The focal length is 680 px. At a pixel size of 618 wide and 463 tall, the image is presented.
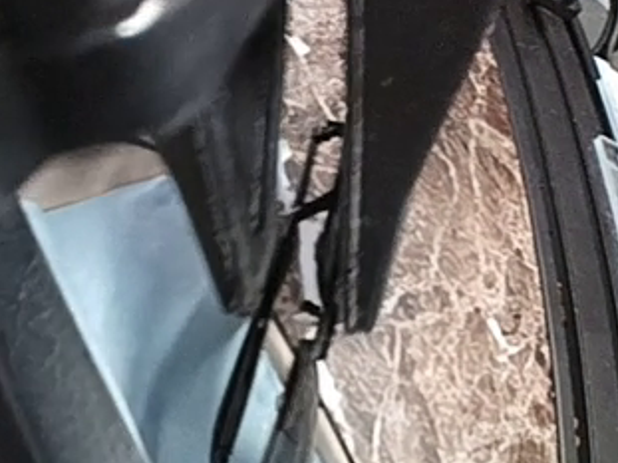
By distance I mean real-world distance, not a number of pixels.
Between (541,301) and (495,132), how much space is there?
0.249ft

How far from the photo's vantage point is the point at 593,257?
0.899 ft

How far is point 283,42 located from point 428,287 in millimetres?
134

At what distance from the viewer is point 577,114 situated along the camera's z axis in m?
0.324

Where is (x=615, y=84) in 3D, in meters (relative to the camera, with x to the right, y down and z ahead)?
(0.176, -0.087, 0.363)

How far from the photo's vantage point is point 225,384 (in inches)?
6.30

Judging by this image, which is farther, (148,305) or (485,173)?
(485,173)

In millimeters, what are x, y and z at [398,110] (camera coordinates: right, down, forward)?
(13, -18, 100)

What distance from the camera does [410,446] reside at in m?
0.188

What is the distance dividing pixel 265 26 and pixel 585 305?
0.670 ft

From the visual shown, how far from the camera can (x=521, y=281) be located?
0.244 m

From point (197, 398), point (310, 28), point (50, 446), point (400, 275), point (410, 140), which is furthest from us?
point (310, 28)

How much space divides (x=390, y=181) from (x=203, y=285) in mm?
77

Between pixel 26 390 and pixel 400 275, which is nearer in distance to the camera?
pixel 26 390

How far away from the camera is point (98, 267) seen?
0.530ft

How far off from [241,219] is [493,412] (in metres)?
0.128

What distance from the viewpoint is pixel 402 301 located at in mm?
212

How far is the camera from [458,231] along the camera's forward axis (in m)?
0.238

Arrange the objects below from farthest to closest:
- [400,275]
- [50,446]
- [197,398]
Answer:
1. [400,275]
2. [197,398]
3. [50,446]

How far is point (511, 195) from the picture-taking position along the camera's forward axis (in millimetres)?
265

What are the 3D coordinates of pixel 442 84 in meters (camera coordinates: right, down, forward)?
(0.019, -0.021, 0.096)

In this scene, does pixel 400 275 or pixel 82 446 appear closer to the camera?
pixel 82 446
